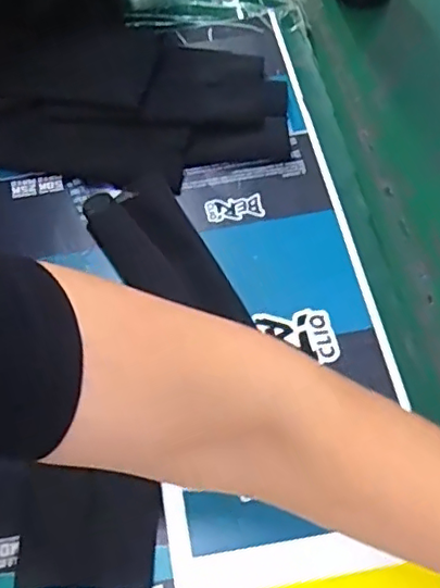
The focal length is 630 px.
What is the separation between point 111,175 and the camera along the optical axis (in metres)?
0.46

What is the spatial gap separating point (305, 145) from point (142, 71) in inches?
5.53

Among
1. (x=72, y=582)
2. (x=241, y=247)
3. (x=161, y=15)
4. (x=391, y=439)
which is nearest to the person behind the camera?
(x=391, y=439)

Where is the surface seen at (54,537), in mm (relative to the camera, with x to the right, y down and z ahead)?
(-93, 135, 366)

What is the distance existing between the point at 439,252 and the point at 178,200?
7.55 inches

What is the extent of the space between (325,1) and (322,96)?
11.1 cm

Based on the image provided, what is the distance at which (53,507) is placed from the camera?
36.9 centimetres

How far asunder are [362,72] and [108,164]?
226mm

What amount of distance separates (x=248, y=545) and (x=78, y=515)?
9.7 centimetres

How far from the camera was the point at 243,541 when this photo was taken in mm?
373

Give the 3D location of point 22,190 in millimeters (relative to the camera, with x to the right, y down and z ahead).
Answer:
(-148, -78, 457)

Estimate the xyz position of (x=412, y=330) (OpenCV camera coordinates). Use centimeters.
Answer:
(12.7, 2.3, 43.1)

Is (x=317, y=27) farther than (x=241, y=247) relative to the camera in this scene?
Yes

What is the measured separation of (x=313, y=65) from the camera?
0.51 metres

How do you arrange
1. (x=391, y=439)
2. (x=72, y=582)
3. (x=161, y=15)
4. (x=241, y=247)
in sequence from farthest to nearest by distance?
1. (x=161, y=15)
2. (x=241, y=247)
3. (x=72, y=582)
4. (x=391, y=439)

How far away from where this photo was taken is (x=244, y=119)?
0.47m

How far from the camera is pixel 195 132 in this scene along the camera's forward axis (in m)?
0.47

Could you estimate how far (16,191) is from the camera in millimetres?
456

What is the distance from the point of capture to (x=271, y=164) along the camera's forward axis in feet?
1.53

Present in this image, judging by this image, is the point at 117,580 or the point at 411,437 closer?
the point at 411,437

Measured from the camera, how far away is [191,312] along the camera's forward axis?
10.88 inches

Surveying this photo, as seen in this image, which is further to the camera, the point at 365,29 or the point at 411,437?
the point at 365,29
